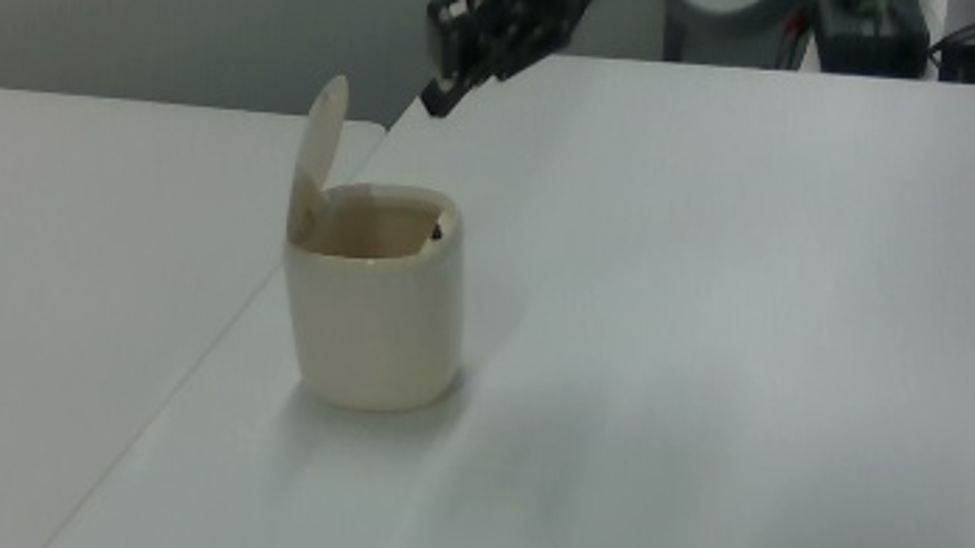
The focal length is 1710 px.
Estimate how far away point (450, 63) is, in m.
1.159
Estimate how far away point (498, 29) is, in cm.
114.5
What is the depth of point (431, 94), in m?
1.208
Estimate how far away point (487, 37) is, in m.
1.153
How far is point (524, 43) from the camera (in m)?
1.168
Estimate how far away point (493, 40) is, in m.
1.151
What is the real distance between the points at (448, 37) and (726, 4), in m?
0.230
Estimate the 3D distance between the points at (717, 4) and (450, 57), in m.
0.241
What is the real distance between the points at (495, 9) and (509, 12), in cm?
1.4
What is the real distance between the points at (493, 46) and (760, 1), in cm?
24.7
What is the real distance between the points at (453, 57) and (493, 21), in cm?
3.6
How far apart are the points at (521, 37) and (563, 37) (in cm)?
4.6
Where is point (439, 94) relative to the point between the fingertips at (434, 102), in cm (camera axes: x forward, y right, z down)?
-2.3, 0.3, -0.1
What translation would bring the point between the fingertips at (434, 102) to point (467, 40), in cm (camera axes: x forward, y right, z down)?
-5.4, 2.0, -2.9
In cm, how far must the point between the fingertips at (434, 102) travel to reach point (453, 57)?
7.2
